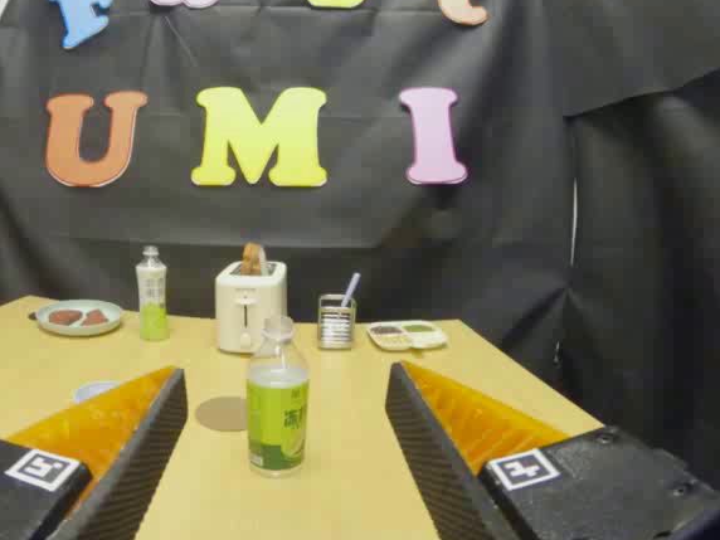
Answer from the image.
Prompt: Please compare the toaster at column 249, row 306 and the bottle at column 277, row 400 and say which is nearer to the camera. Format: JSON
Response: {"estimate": "bottle"}

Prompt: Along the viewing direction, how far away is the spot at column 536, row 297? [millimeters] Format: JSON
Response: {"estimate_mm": 1101}

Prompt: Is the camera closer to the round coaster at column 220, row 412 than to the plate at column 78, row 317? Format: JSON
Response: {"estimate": true}

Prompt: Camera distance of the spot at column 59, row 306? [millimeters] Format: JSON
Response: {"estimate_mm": 754}

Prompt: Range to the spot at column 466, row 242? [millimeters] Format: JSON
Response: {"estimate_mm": 1056}

